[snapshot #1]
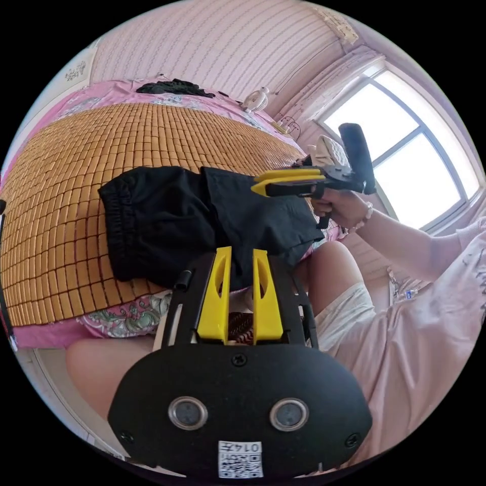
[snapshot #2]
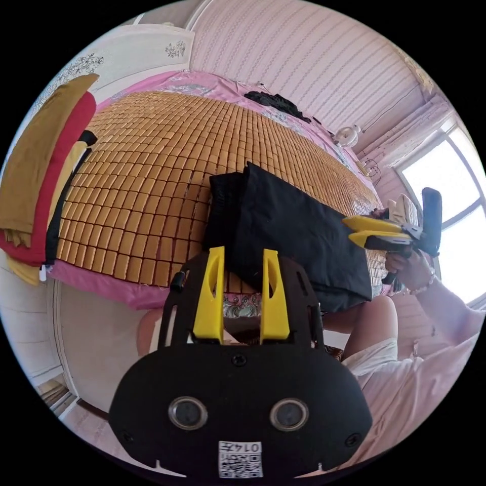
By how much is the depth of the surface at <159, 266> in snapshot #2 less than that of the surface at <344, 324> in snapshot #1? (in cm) 4 centimeters.
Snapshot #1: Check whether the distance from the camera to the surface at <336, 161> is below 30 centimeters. No.
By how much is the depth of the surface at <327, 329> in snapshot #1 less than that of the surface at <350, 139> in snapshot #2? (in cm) 73 centimeters.
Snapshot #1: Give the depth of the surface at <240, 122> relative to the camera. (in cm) 90 centimeters.
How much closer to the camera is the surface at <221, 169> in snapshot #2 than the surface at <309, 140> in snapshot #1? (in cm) 154 centimeters.
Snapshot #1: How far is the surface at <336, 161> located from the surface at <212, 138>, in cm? 78 centimeters.
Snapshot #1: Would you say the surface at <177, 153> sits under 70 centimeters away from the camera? Yes.
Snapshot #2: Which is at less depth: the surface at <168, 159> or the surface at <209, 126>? The surface at <168, 159>.
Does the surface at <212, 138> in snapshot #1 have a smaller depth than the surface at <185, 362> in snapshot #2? No.
